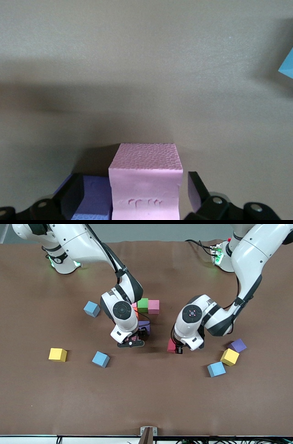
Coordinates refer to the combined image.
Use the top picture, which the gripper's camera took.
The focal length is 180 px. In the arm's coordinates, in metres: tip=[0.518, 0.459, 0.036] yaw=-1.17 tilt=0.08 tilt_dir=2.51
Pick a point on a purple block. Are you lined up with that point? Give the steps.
Purple block: at (94, 201)
Going straight down, the gripper lands at: (136, 175)
Error right in the image ≈ -0.039 m
Error up in the image ≈ -0.025 m
Image right, in the arm's axes = (cos(yaw), sin(yaw)) = (cos(-1.17), sin(-1.17)) = (0.390, -0.921)
Image up, in the arm's axes = (-sin(yaw), cos(yaw)) = (0.921, 0.390)
Move = error right * image right + error up * image up = -0.039 * (0.390, -0.921) + (-0.025) * (0.921, 0.390) = (-0.038, 0.026) m
Target = tip + move = (0.518, 0.459) + (-0.038, 0.026) = (0.480, 0.485) m
Length of the move = sqrt((-0.038)^2 + 0.026^2) = 0.046 m
Lined up (within 0.02 m)? 0.046 >= 0.02, so no
